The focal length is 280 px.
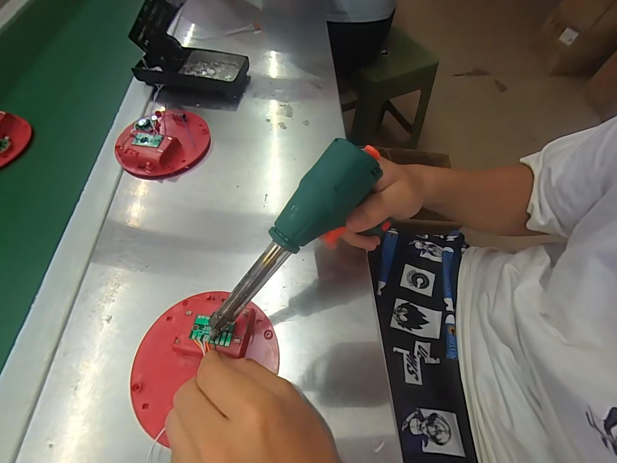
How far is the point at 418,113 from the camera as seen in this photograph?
3.961 ft

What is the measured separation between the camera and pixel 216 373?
174 millimetres

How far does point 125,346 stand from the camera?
0.25 meters

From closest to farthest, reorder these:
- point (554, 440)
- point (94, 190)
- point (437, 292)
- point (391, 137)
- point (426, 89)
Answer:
point (554, 440), point (94, 190), point (437, 292), point (426, 89), point (391, 137)

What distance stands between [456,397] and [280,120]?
424 millimetres

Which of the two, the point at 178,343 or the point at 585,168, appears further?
the point at 585,168

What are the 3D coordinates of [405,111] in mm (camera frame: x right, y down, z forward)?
(497, -617, 1431)

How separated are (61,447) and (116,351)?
0.07 m

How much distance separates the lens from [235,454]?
0.14 m

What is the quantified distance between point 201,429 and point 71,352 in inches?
7.16

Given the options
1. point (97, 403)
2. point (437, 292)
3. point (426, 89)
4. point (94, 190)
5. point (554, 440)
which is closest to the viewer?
point (97, 403)

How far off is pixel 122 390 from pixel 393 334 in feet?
1.02

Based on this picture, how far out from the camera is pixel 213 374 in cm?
17.4

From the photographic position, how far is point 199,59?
1.575 ft

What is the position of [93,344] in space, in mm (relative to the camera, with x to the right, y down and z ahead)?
(-197, 104, 256)

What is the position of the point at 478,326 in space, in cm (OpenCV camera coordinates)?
(19.9, 11.2, 32.7)

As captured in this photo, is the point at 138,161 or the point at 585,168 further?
the point at 138,161

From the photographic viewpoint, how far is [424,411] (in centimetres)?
32.9

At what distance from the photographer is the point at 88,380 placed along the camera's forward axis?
0.792 feet

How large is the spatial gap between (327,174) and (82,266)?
0.29m

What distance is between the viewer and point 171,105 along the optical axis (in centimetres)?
47.6

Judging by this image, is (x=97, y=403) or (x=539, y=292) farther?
(x=539, y=292)

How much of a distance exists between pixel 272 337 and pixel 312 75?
1.13 meters
